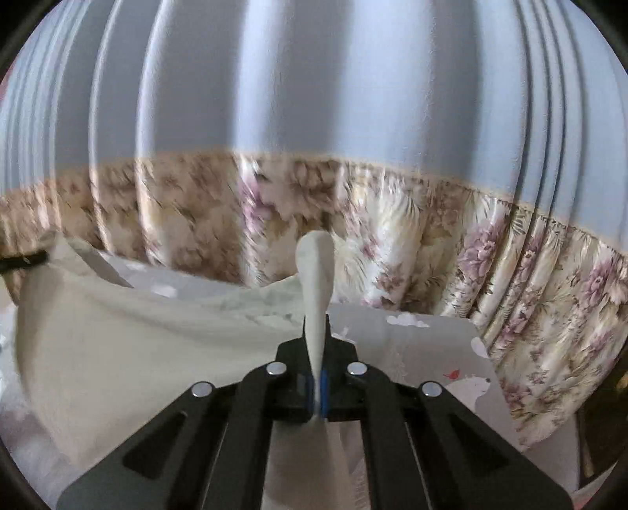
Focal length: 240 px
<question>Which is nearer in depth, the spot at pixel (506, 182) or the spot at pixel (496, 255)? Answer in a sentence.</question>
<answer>I'd say the spot at pixel (506, 182).</answer>
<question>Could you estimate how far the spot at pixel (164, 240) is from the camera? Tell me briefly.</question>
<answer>Looks like 46.3 cm.</answer>
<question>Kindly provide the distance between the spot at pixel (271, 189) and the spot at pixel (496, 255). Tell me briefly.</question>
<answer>roughly 44.9 cm</answer>
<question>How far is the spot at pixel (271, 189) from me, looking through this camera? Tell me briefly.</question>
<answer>About 42.1 cm from the camera.</answer>
